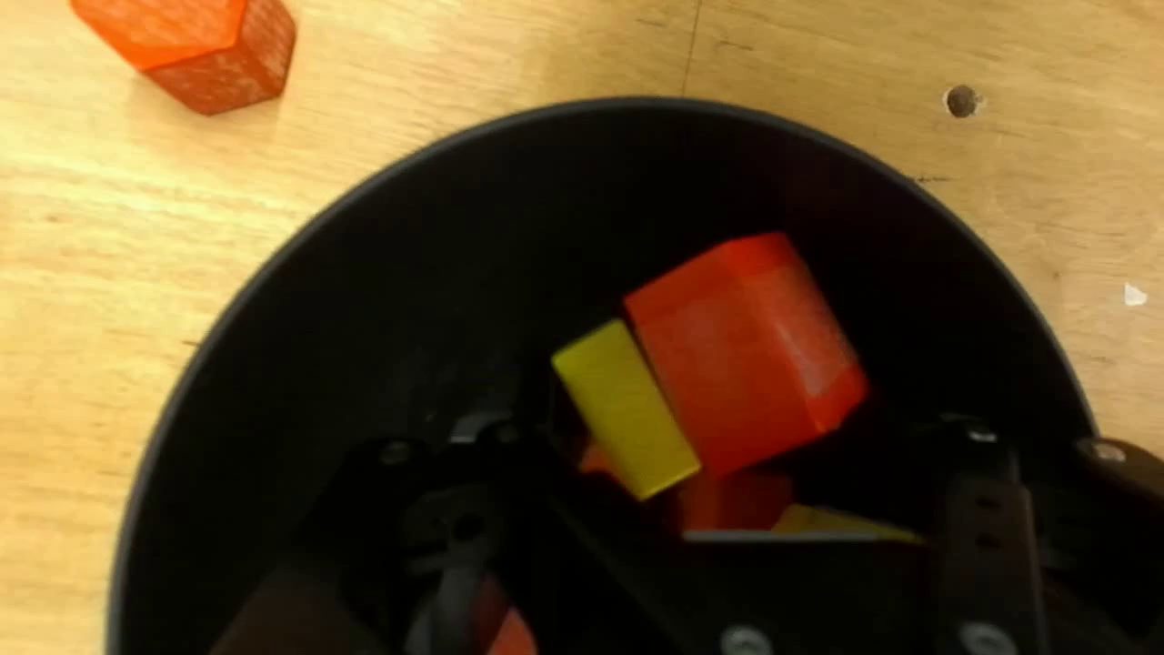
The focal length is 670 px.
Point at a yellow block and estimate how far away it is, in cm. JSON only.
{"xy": [627, 408], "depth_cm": 14.2}
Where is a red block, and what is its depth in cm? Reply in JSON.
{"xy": [741, 364], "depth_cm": 12.8}
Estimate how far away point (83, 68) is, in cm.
16.8
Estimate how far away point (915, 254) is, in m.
0.127
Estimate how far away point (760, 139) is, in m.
0.114
